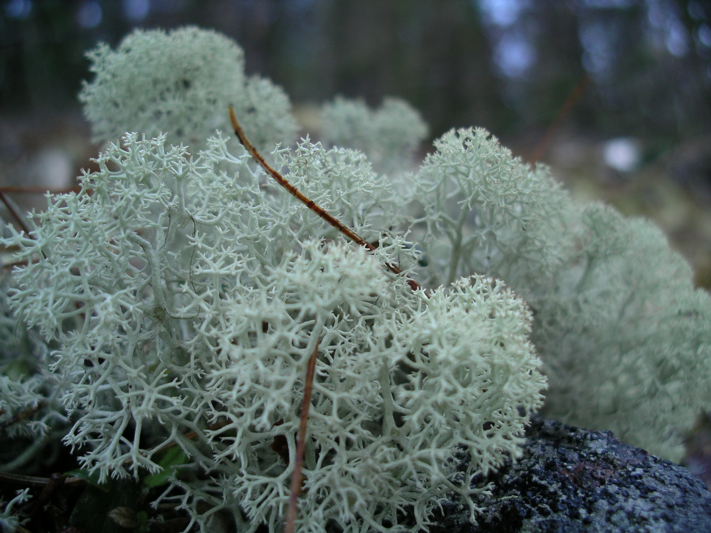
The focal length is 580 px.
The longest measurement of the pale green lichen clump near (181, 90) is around 2 in.
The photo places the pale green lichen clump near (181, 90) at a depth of 5 in.
